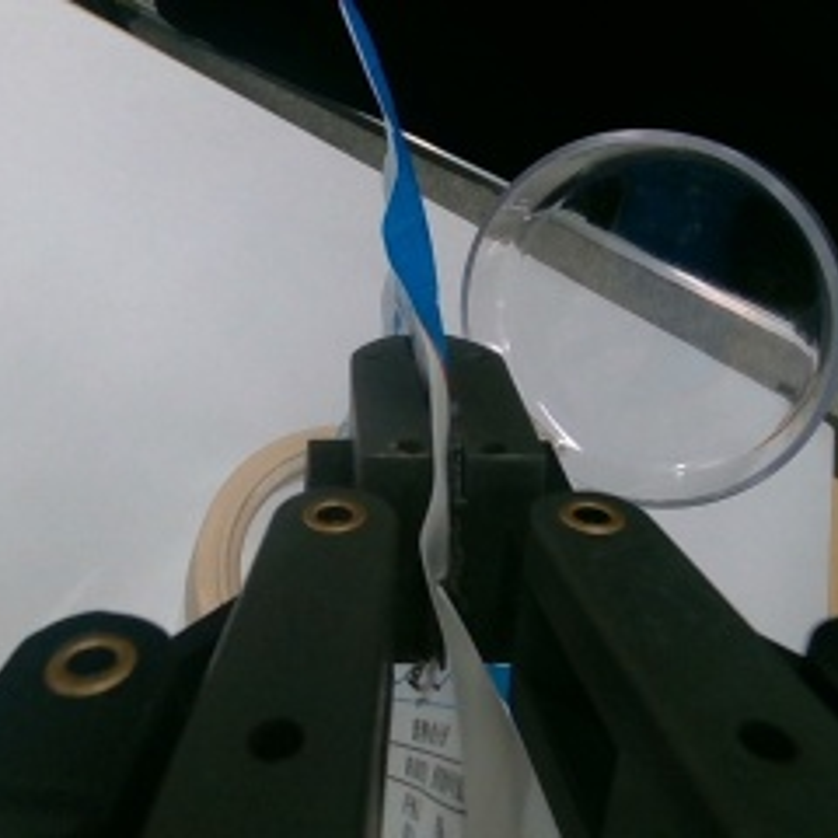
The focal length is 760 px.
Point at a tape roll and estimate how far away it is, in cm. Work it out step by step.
Location: (232, 525)
Opposite edges: (186, 607), (292, 434)
Size in pixels = √((292 - 186)² + (607 - 434)²) = 203 px
Actual size ≈ 4.7 cm
Depth = focal length × actual size / size in pixels = 760 × 4.7 / 203 = 17.6 cm
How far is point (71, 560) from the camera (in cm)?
24.6
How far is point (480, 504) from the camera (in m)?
0.088
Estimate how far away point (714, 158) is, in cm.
14.0
